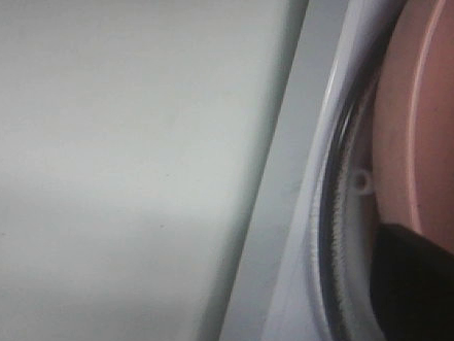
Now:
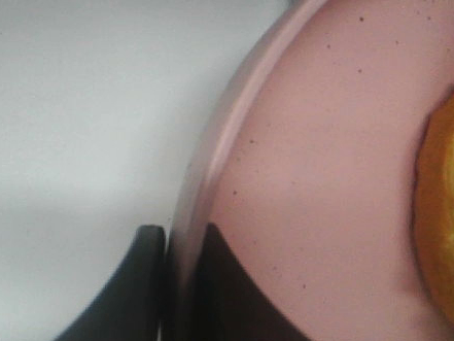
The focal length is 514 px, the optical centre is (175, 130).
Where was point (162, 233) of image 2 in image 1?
on the gripper
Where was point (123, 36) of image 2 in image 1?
[152, 10]
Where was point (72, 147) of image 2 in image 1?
[95, 96]
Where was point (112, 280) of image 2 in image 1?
on the gripper
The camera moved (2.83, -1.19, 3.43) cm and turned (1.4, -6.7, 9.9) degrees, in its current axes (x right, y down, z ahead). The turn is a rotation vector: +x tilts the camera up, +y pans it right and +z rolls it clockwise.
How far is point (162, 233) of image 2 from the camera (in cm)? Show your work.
Same point in image 1: it moves with the camera, so can't triangulate
Estimated depth ≈ 11.2 cm
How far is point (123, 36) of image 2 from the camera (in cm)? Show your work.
Same point in image 1: (152, 10)
Lens distortion: small
Without the rotation = (152, 10) rotated by (-1.4, 6.7, -9.9) degrees = (193, 24)
Shift in x = 193 − 123 = 70 px
Pixels from centre = 193 − 175 = 18 px
Depth = (focal length × move right − pixels from centre × move ahead) ÷ shift = (514 × 2.83 − 18 × 3.43) ÷ 70 = (1454.62 − 61.74) ÷ 70 = 1392.88 ÷ 70 = 19.9 cm
